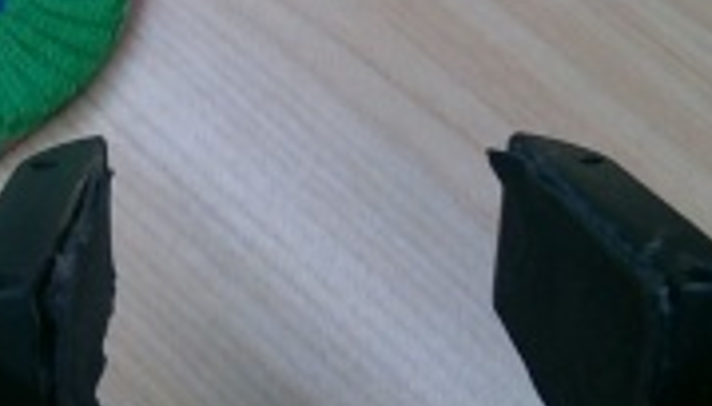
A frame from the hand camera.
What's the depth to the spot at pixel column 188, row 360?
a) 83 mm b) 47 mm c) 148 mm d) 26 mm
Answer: c)
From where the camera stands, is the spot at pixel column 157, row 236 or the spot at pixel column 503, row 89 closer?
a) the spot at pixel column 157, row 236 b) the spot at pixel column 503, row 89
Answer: a)
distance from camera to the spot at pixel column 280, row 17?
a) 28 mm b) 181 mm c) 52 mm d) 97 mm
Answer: b)
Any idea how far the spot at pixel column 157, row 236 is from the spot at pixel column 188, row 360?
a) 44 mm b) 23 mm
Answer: b)
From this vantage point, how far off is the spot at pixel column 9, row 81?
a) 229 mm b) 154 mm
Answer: b)
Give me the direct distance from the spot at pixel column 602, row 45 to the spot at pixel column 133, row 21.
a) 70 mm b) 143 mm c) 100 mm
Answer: c)
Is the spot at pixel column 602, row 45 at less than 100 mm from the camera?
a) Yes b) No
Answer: b)
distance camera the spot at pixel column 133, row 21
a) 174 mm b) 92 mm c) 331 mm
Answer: a)
